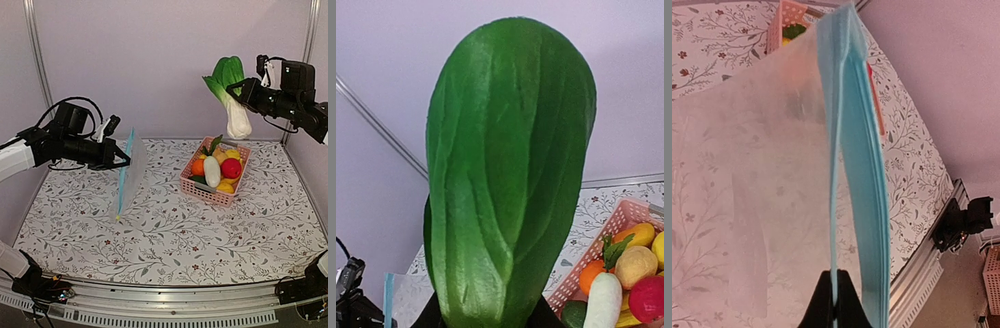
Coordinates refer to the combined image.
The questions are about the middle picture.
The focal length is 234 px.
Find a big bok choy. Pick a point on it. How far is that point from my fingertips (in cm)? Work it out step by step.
Where the fingertips would meet: at (486, 281), depth ≈ 9.3 cm
Big bok choy: at (509, 178), depth ≈ 5.6 cm
Forward = object depth - fingertip depth = 5.6 - 9.3 = -3.7 cm
Right of the fingertips ≈ 0.5 cm
Down from the fingertips ≈ -4.9 cm
Straight-line distance = √(forward² + right² + down²) = √((-3.7)² + 0.5² + (-4.9)²) = 6.2 cm
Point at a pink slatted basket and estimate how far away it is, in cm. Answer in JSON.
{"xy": [619, 219], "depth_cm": 41.6}
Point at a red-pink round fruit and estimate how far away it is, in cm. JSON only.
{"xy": [651, 298], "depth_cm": 24.1}
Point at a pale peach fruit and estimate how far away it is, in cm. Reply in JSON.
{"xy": [636, 265], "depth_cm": 29.7}
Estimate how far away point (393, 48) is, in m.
0.531
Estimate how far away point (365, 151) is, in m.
0.785
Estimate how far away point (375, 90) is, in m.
0.692
